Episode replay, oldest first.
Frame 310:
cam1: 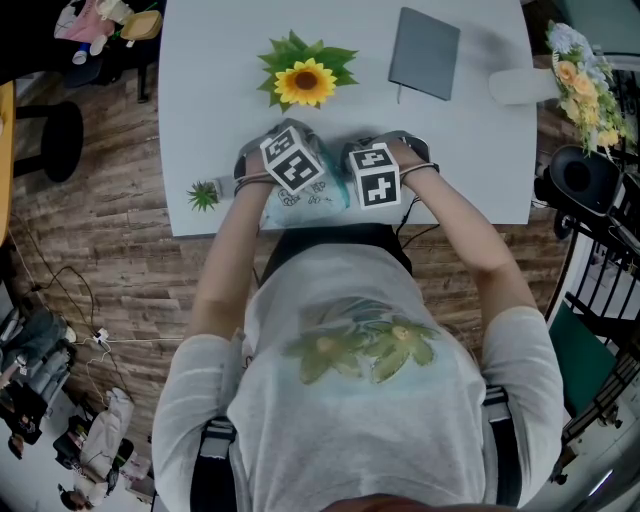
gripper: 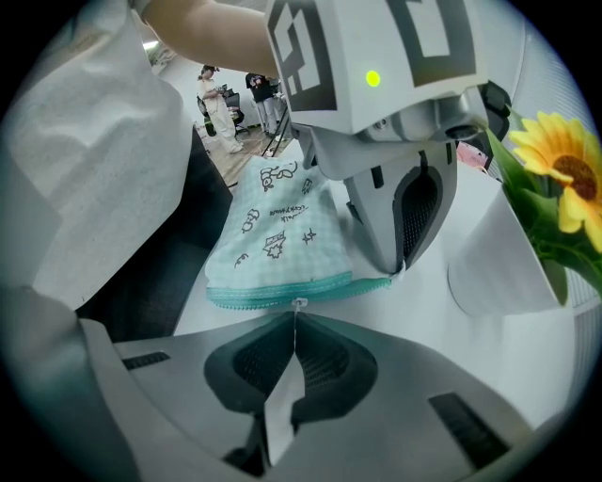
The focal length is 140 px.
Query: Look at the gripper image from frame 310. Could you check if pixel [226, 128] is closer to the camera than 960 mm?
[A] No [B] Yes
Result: A
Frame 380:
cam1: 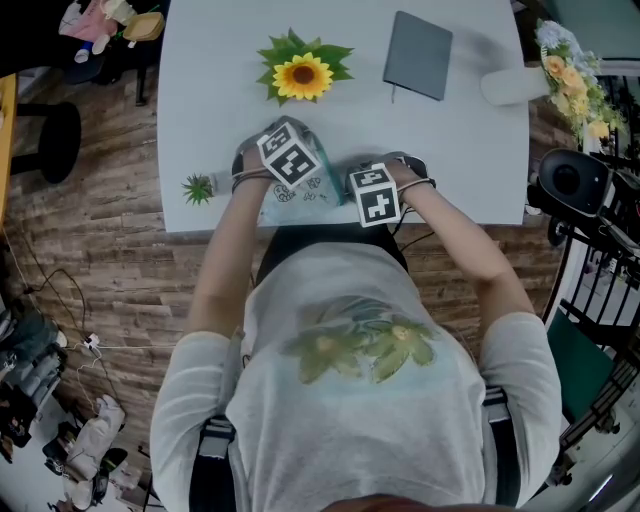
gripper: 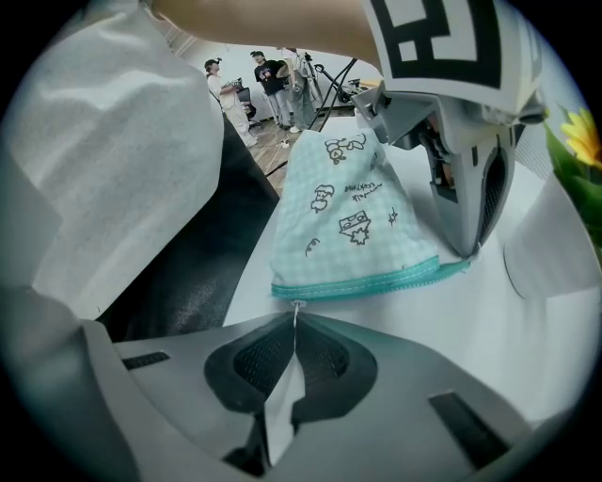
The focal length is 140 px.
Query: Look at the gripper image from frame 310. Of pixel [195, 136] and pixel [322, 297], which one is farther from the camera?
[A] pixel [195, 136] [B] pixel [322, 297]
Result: A
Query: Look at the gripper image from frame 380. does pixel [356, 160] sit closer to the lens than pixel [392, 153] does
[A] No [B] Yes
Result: B
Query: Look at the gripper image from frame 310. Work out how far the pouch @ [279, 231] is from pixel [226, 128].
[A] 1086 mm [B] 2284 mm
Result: B
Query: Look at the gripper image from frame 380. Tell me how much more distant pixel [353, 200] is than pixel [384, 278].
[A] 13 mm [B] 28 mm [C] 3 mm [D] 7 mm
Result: B
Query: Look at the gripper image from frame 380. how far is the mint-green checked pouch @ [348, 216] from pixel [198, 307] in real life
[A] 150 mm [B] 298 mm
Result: A
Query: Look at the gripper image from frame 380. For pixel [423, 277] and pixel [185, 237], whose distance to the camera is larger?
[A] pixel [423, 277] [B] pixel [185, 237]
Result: B
